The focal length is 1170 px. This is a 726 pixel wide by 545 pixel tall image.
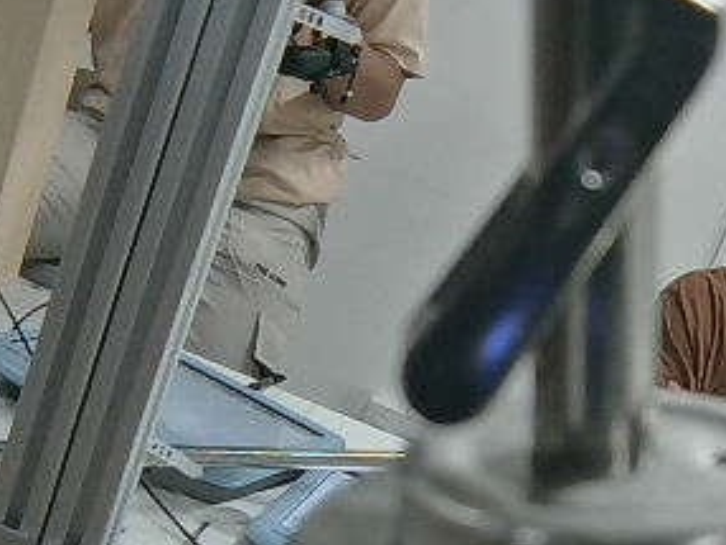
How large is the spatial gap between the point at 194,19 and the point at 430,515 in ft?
1.336

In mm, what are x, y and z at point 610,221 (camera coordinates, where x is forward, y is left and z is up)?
(161, -34, 7)

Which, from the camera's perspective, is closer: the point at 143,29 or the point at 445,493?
the point at 445,493

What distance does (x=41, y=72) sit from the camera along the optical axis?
1.239 m

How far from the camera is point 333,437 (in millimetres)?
1128

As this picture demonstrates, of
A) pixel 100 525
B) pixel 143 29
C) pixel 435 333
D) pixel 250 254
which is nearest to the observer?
pixel 435 333

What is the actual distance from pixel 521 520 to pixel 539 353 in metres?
0.026

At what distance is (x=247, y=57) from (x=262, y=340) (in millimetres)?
1107

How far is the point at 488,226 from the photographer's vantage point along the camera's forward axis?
0.542 ft

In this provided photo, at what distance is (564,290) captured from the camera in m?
0.161

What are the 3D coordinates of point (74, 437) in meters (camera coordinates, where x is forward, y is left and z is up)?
(0.582, 0.140, -0.081)

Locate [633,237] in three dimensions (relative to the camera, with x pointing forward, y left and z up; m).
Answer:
(0.166, -0.039, 0.005)

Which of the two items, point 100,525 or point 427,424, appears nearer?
point 427,424

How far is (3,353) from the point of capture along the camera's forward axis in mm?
1076

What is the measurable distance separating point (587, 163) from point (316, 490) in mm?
881

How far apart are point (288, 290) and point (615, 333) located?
1.487 meters

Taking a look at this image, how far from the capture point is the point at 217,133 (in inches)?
21.54

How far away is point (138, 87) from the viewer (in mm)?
549

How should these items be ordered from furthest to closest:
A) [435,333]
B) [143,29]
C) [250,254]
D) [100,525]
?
[250,254], [100,525], [143,29], [435,333]

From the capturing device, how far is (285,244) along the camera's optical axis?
164.9 cm

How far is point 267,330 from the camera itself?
1.627m

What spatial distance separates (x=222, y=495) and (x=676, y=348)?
74.1cm
